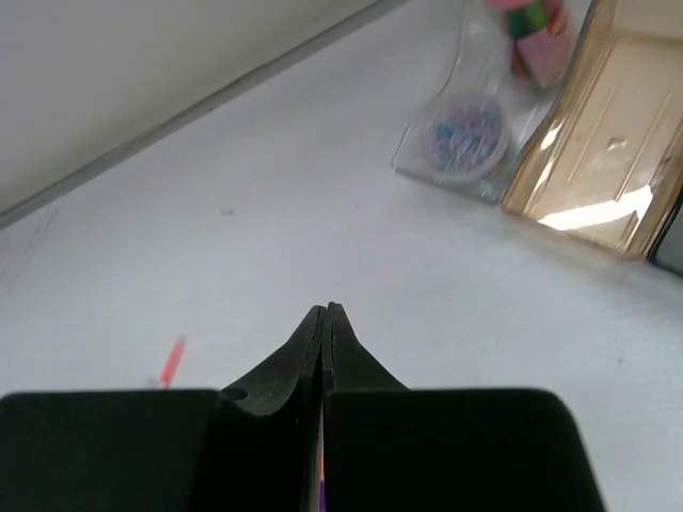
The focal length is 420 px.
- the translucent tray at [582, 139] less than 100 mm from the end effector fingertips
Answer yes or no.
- no
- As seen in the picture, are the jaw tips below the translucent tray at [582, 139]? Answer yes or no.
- yes
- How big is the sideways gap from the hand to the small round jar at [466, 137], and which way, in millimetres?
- right 87 mm
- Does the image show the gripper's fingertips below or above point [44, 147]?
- below
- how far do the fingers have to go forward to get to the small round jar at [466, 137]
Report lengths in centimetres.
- roughly 15.7 cm
